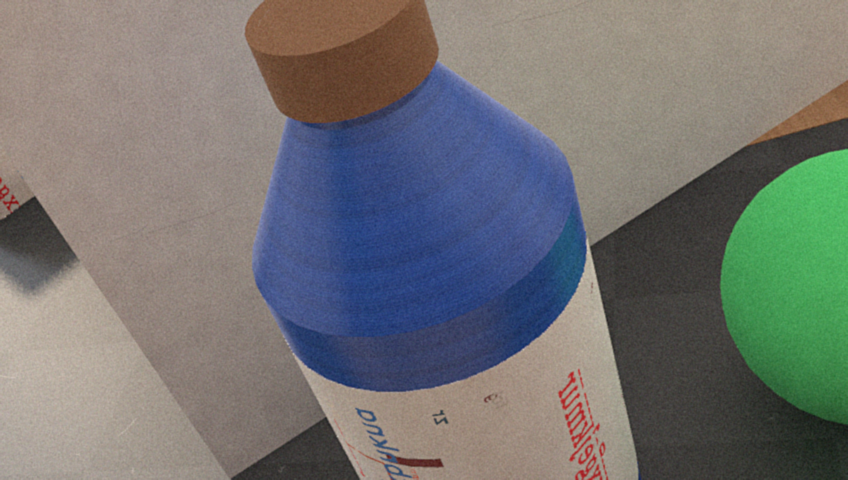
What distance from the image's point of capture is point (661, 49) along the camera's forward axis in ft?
0.973

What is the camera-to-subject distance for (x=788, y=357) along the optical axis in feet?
0.724

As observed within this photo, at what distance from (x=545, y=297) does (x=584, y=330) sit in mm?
19

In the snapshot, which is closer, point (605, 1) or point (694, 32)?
point (605, 1)

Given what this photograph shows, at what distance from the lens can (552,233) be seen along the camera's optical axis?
0.173 meters

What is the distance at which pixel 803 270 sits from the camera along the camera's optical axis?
214 millimetres

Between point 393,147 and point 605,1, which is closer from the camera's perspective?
point 393,147

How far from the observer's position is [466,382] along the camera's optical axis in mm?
175

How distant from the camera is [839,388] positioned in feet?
0.712

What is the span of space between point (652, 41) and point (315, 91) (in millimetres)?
166

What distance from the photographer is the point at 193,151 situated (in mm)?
235

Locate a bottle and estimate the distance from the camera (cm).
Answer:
(429, 259), 16.4 cm

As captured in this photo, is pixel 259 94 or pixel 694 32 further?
pixel 694 32

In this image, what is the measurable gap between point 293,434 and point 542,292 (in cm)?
14.4

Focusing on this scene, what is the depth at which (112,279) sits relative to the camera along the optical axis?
24.0 centimetres

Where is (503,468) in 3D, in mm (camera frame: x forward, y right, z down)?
(192, 16, 45)

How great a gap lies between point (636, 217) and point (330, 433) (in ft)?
0.403

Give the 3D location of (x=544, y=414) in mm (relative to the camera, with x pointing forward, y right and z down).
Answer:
(188, 23, 33)
